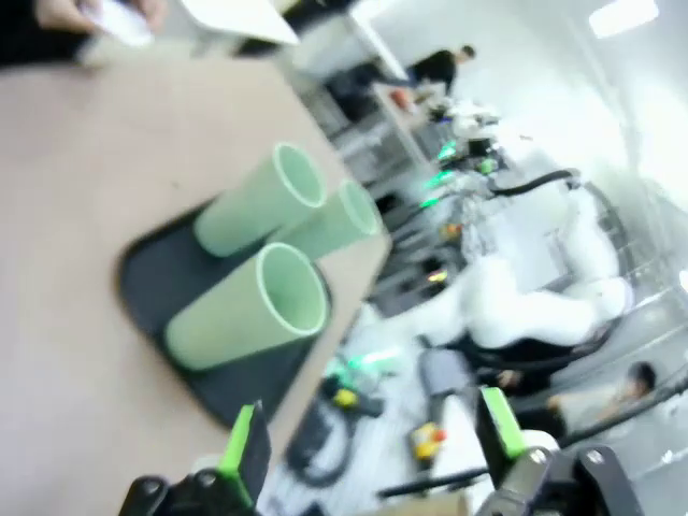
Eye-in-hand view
The estimated depth of the spot at pixel (221, 395) from the camera is 16.0 in.
Measured from the camera, the farther of the spot at pixel (669, 166) and the spot at pixel (500, 27) is the spot at pixel (500, 27).
The distance from the camera to the spot at pixel (248, 184) is 17.1 in.
Seen from the camera, the spot at pixel (211, 271) lies at a depth of 18.8 in.
A string stretched from the spot at pixel (248, 184) to the spot at pixel (647, 59) would measure 126.5 in.
The estimated distance from the spot at pixel (669, 166) to the spot at pixel (221, 395) is 147.1 in.
